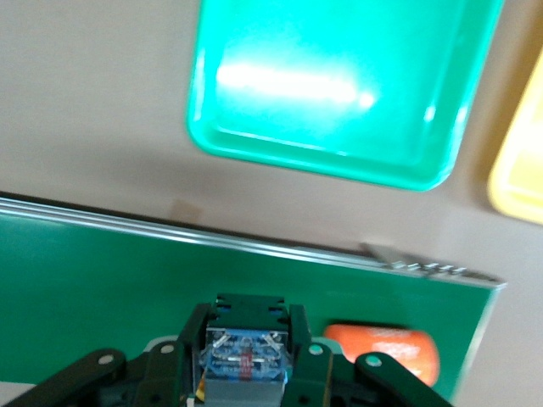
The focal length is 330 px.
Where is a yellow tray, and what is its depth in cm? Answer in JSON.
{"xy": [515, 184], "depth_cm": 34.9}
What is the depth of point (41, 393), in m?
0.094
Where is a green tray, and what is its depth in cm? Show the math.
Pixel: (351, 89)
Edges: (195, 61), (473, 97)
Apparent span = sqrt((473 - 195)^2 + (97 - 61)^2) = 280 px
Real span: about 25.3 cm
Depth = focal length * real span / apparent span = 330 * 25.3 / 280 = 29.8 cm
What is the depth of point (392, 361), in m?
0.108
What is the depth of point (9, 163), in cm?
30.3
